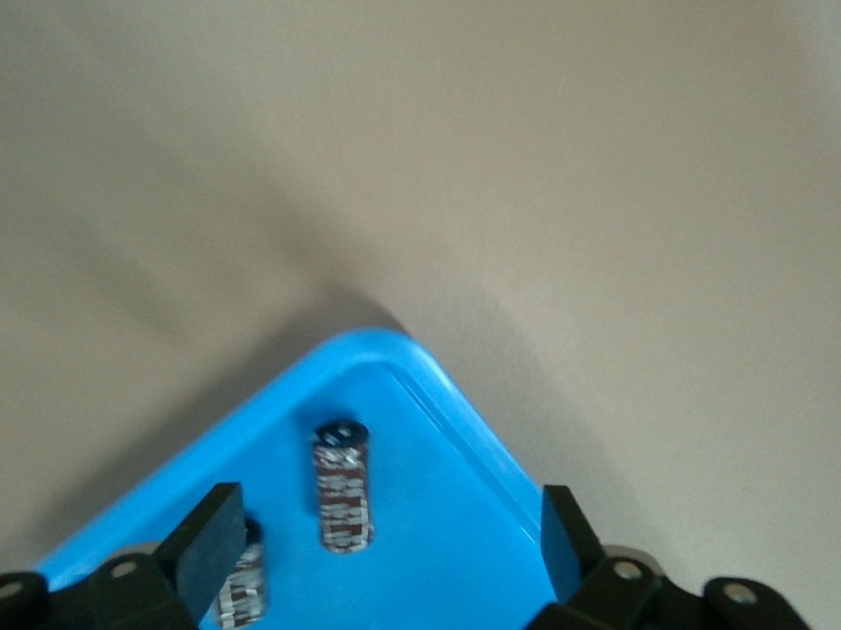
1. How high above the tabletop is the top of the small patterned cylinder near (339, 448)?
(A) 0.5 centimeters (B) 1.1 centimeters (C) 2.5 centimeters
C
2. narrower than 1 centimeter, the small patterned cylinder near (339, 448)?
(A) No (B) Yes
A
